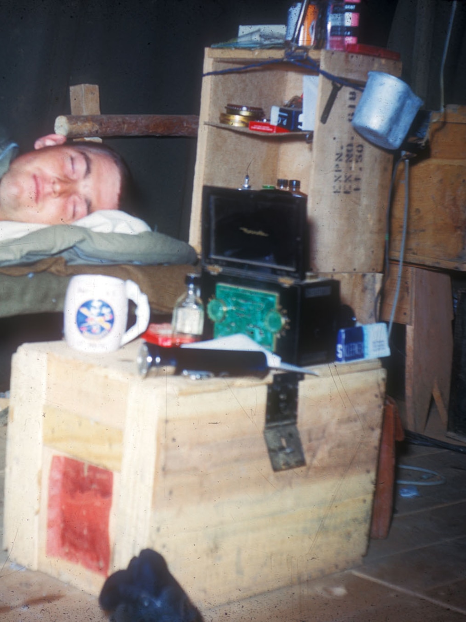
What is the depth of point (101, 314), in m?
1.45
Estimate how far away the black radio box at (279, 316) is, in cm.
151.6
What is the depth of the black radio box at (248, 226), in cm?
153.9
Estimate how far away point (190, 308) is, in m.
1.57
